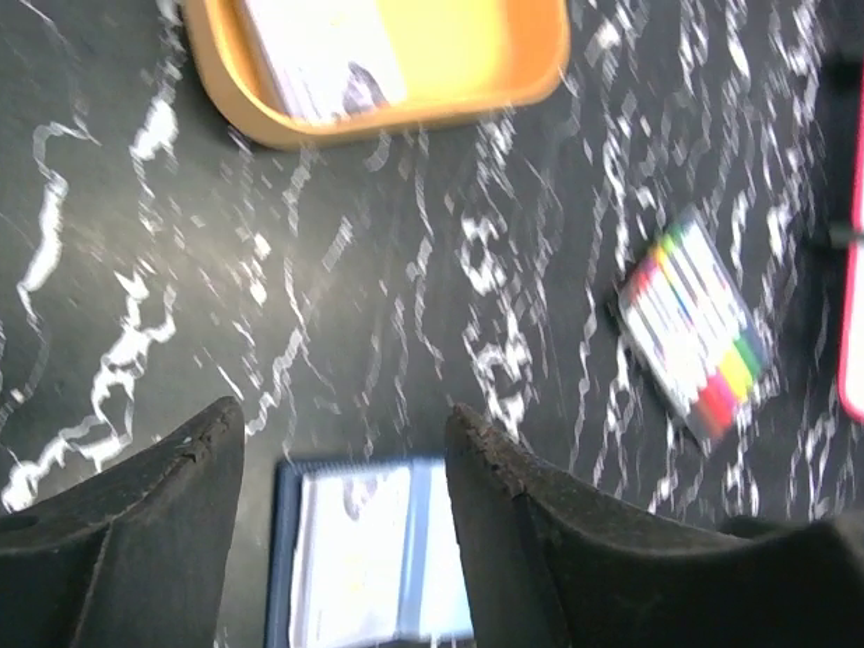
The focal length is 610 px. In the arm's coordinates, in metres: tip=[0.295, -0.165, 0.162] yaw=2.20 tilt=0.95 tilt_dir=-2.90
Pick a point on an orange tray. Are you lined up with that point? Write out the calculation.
Orange tray: at (478, 48)
Going straight down, the gripper lands at: (197, 372)
Offset right in the image ~ 0.154 m
Offset up in the image ~ 0.175 m
Image right, in the arm's axes = (cos(yaw), sin(yaw)) = (cos(2.20), sin(2.20)) = (-0.589, 0.808)
Image up, in the arm's axes = (-sin(yaw), cos(yaw)) = (-0.808, -0.589)
Move = offset right * image right + offset up * image up = 0.154 * (-0.589, 0.808) + 0.175 * (-0.808, -0.589) = (-0.232, 0.021) m
Target = tip + move = (0.295, -0.165) + (-0.232, 0.021) = (0.063, -0.144) m
Distance to move = sqrt((-0.232)**2 + 0.021**2) = 0.233 m
Lined up (within 0.02 m)? 0.233 >= 0.02, so no
